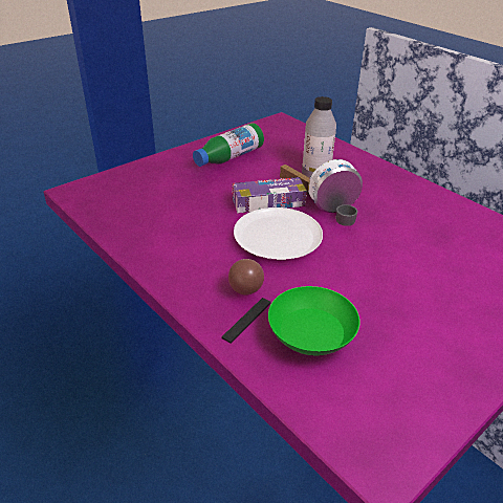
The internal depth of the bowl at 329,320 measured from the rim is 2.4 centimetres.
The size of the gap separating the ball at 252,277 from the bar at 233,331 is 1.1 centimetres.
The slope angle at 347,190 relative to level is 90 degrees.
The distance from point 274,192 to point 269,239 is 9.6 centimetres.
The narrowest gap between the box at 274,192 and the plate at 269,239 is 1.0 centimetres.
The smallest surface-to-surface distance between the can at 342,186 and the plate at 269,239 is 2.4 centimetres.
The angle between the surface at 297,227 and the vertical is 90 degrees.
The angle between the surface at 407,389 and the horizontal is 0 degrees.
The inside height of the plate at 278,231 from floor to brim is 0.9 centimetres.
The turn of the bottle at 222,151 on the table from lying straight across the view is 44 degrees.
